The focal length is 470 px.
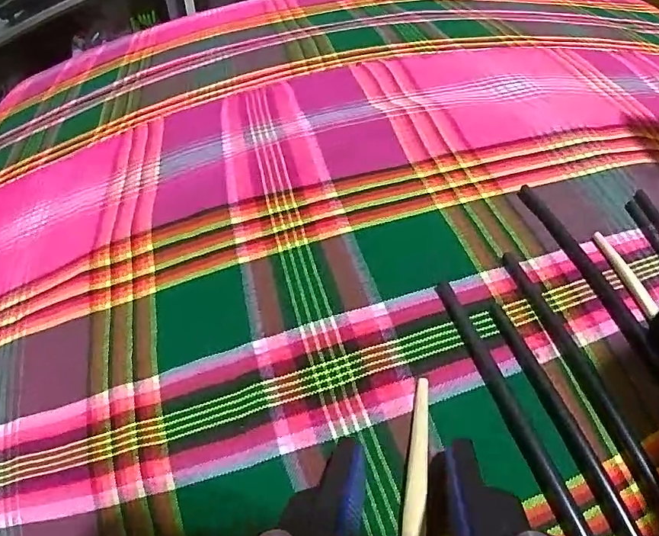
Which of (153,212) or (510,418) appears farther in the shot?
(153,212)

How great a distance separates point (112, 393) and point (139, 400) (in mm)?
12

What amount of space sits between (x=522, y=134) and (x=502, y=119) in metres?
0.016

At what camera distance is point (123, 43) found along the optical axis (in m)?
0.399

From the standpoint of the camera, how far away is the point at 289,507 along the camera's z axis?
9.0 cm

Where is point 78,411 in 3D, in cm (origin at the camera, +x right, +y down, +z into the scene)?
(-8.9, 4.5, 14.1)

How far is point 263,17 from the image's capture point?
1.218 feet

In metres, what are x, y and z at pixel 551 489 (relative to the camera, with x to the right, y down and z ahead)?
(0.059, 0.060, 0.106)

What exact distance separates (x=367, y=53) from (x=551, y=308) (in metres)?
0.214

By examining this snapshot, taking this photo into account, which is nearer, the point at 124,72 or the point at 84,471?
the point at 84,471

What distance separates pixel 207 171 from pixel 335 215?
2.83 inches

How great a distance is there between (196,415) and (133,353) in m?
0.036

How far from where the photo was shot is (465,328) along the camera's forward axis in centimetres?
14.5

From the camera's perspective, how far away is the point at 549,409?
0.123 metres

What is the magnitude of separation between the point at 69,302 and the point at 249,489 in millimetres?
112

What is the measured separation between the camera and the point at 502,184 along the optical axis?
0.622 feet

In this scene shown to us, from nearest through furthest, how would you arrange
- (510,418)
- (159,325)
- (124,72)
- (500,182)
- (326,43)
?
1. (510,418)
2. (159,325)
3. (500,182)
4. (326,43)
5. (124,72)

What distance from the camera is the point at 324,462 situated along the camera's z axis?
0.403 feet

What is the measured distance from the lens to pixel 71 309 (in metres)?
0.171

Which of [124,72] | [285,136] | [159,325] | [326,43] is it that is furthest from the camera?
[124,72]

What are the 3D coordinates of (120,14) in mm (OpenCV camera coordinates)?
(-522, -617, 929)

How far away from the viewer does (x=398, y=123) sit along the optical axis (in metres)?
0.224

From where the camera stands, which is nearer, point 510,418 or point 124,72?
point 510,418
